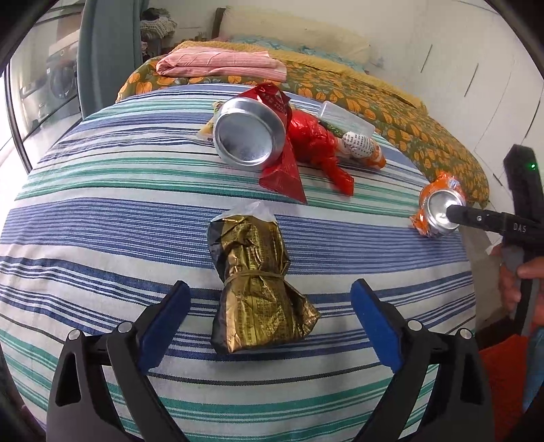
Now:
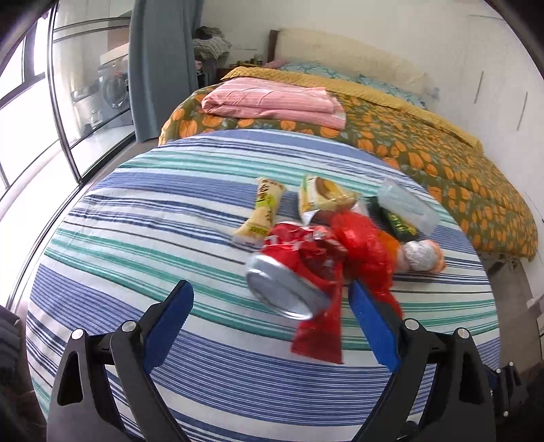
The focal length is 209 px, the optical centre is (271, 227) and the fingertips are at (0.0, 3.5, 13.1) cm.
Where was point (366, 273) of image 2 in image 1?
[313, 149]
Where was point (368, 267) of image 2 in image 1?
[313, 143]
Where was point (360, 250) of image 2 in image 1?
[305, 131]
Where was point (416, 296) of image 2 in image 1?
[363, 180]
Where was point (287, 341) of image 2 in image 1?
[253, 198]
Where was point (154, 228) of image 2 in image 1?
[124, 146]
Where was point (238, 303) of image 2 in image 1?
[205, 176]
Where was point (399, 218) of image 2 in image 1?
[337, 128]
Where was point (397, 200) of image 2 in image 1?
[334, 114]
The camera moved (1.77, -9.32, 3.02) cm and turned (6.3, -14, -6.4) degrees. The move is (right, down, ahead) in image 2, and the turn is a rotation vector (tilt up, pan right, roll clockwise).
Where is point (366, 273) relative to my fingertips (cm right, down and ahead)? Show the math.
Match in image 1: (313, 149)
Lens distortion: too large to triangulate
Estimated depth ~ 16.3 cm
Right of the camera ~ 8.2 cm
Down from the camera ~ 4.0 cm
Offset = (right, down, depth) - fingertips = (8.2, 4.0, 16.3) - (0.0, 3.5, 13.1) = (8.2, 0.5, 3.2) cm
Is that point where the fingertips would close? no
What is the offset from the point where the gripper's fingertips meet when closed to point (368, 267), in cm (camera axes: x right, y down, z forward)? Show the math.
Match in image 1: (313, 143)
Lens distortion: too large to triangulate
Estimated depth ~ 16.1 cm
Right of the camera ~ 8.2 cm
Down from the camera ~ 3.3 cm
Offset = (right, down, depth) - fingertips = (8.2, 3.3, 16.1) - (0.0, 3.5, 13.1) = (8.2, -0.2, 3.0) cm
Is that point where the fingertips would close? no
